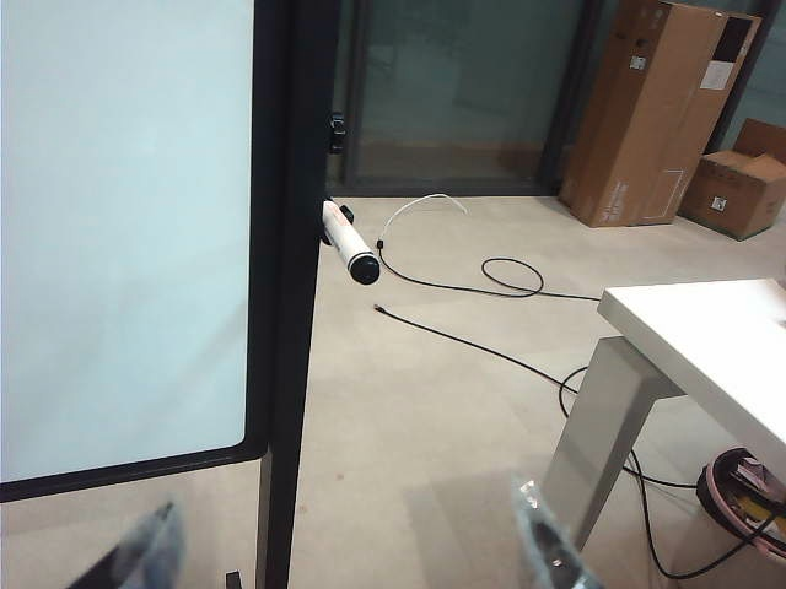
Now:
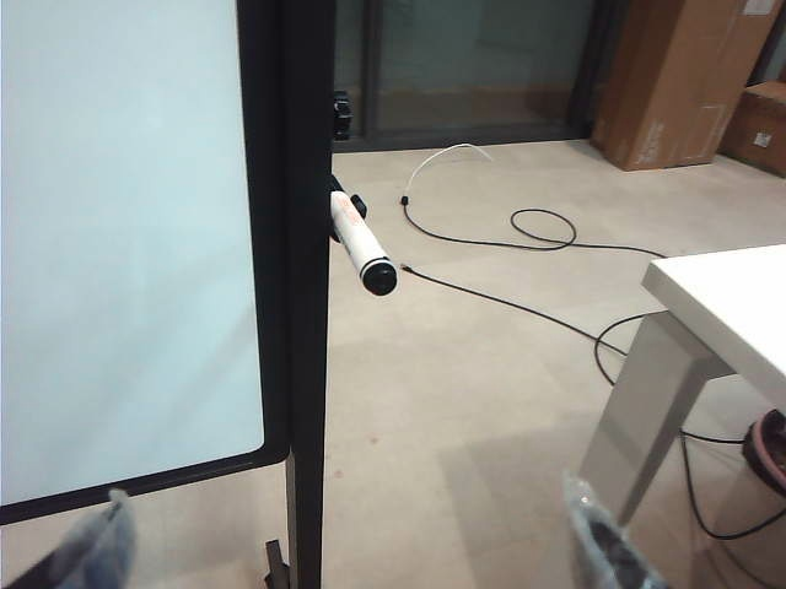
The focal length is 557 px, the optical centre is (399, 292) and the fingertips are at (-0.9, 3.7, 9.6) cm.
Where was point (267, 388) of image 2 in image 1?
[252, 383]
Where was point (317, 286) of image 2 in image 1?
[305, 287]
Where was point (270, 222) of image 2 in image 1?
[268, 223]
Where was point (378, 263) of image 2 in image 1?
[364, 256]
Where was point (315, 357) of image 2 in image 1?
[299, 357]
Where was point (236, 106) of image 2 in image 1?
[245, 106]
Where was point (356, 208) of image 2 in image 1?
[345, 216]
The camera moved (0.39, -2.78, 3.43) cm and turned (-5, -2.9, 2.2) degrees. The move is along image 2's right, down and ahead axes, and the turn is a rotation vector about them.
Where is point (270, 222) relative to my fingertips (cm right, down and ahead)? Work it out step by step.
In image 1: (268, 223)
Lens distortion: small
Without the rotation = (268, 223) rotated by (5, 2.9, -2.2) degrees = (292, 179)
Parallax in y = 179 - 222 = -43 px
Pixels from centre = 179 - 292 = -113 px
Depth = (focal length * move down - pixels from centre * move ahead) / parallax = (557 * (-2.78) - (-113) * 3.43) / (-43) = (-1548.46 - (-387.59)) / (-43) = -1160.87 / (-43) = 27.0 cm
Right of the camera = (x - centre x) * depth / focal length = (270 - 399) * 27.0 / 557 = -6.3 cm
Down from the camera = (y - centre y) * depth / focal length = (222 - 292) * 27.0 / 557 = -3.4 cm
Offset = (right, down, depth) - fingertips = (-6.3, -3.4, 27.0) - (-0.9, 3.7, 9.6) = (-5.4, -7.1, 17.4) cm
Would the fingertips close on that exact spot? no
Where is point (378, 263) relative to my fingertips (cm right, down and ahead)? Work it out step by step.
In image 1: (364, 256)
Lens distortion: small
Without the rotation = (364, 256) rotated by (5, 2.9, -2.2) degrees = (390, 208)
Parallax in y = 208 - 263 = -55 px
Pixels from centre = 208 - 292 = -84 px
Depth = (focal length * move down - pixels from centre * move ahead) / parallax = (557 * (-2.78) - (-84) * 3.43) / (-55) = (-1548.46 - (-288.12)) / (-55) = -1260.34 / (-55) = 22.9 cm
Right of the camera = (x - centre x) * depth / focal length = (378 - 399) * 22.9 / 557 = -0.9 cm
Down from the camera = (y - centre y) * depth / focal length = (263 - 292) * 22.9 / 557 = -1.2 cm
Offset = (right, down, depth) - fingertips = (-0.9, -1.2, 22.9) - (-0.9, 3.7, 9.6) = (0.0, -4.9, 13.3) cm
Would the fingertips close on that exact spot? no
